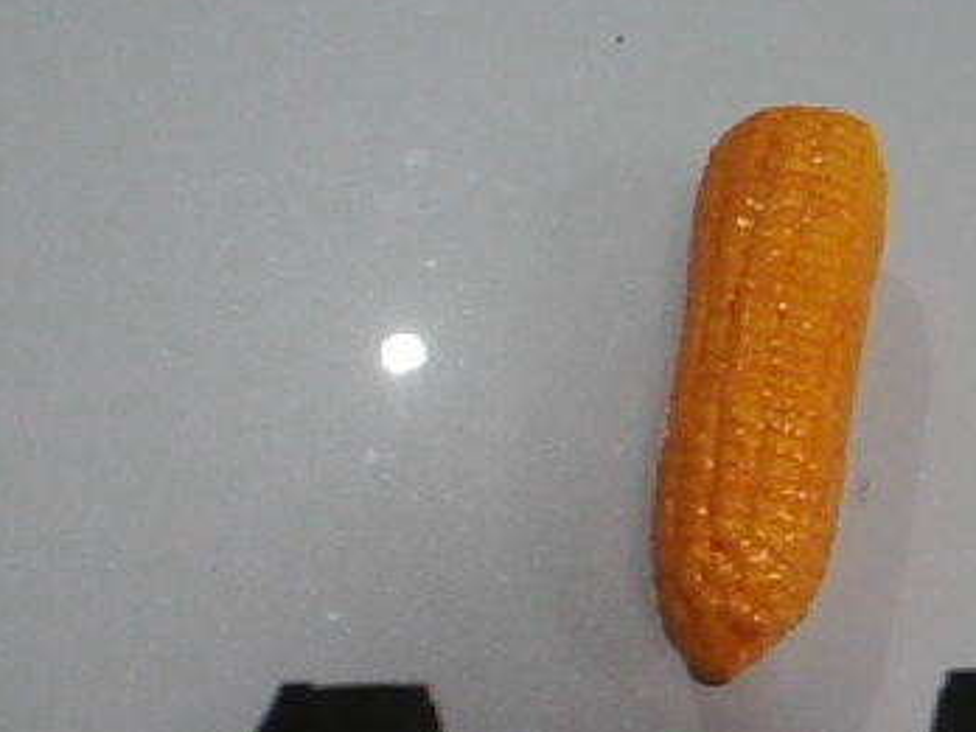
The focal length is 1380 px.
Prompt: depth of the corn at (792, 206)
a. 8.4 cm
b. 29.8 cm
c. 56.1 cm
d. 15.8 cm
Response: b

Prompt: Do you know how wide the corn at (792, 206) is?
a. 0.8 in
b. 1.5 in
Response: b

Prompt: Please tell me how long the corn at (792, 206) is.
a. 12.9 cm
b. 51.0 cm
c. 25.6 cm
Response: a

